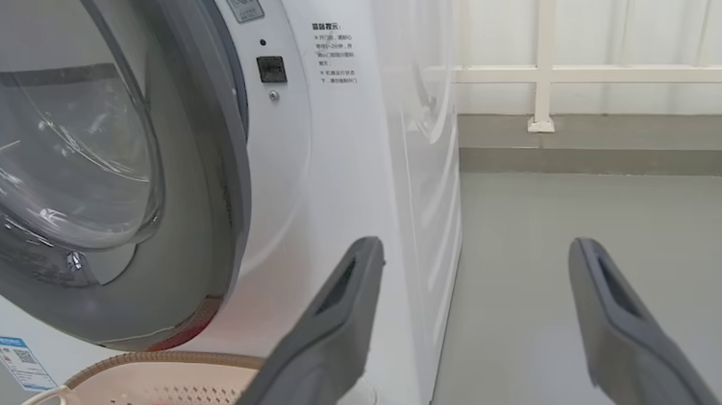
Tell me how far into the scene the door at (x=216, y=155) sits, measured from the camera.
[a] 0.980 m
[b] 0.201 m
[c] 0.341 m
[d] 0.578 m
[c]
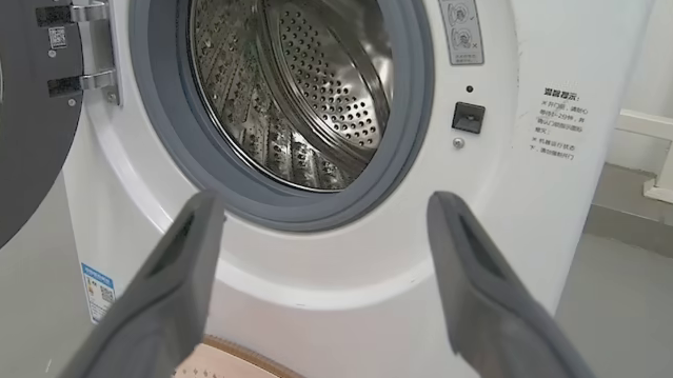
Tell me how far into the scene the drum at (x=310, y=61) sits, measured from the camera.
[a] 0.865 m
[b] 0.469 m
[a]
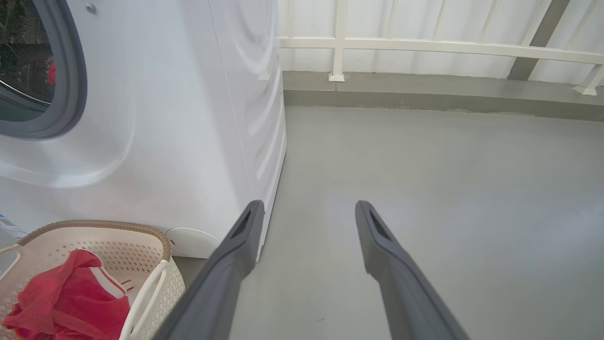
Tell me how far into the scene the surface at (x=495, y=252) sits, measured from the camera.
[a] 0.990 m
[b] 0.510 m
[b]
